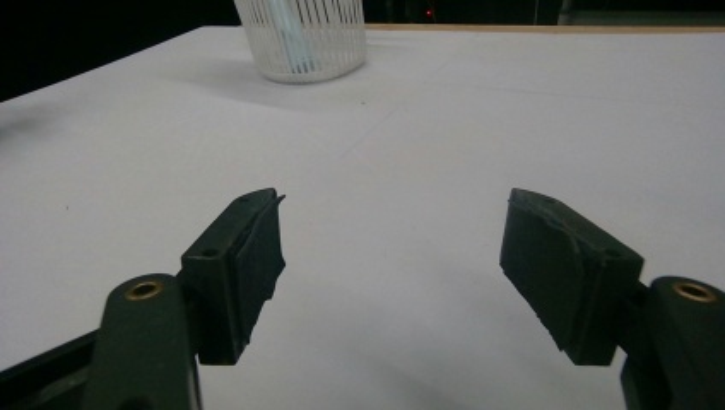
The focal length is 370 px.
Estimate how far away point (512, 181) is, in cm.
20.8
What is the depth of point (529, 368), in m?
0.130
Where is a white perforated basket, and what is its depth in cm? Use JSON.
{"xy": [305, 33], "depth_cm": 33.1}
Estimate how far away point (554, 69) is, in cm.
31.7
